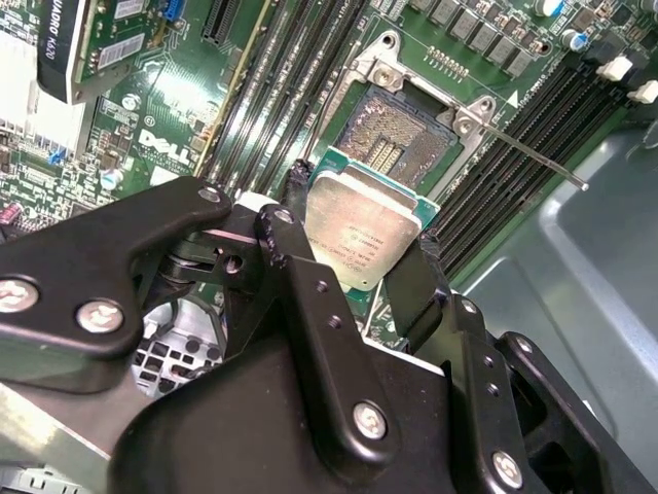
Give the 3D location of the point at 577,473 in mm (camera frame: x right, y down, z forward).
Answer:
(53, 49, 86)

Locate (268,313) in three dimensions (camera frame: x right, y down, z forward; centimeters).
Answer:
(-1.3, 1.5, 9.2)

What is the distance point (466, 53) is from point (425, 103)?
27 mm

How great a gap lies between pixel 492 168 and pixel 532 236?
4.5 cm

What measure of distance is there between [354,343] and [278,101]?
0.147m

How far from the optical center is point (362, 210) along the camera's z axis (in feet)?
0.458

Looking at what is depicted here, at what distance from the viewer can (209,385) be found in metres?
0.063

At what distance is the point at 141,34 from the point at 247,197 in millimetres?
78

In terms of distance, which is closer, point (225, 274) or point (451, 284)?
point (225, 274)

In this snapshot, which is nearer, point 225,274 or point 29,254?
point 29,254

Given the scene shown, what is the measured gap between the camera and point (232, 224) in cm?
10.9

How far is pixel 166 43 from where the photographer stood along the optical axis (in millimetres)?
180

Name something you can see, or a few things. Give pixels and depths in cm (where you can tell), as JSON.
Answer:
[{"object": "cpu", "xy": [362, 233], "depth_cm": 14.5}, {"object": "thin locking lever", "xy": [535, 156]}]

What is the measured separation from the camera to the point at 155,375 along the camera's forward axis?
284 millimetres

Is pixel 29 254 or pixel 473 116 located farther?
pixel 473 116

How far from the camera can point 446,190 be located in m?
0.219

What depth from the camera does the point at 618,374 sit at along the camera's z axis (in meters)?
0.152

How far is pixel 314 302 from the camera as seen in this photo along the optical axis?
0.265 feet
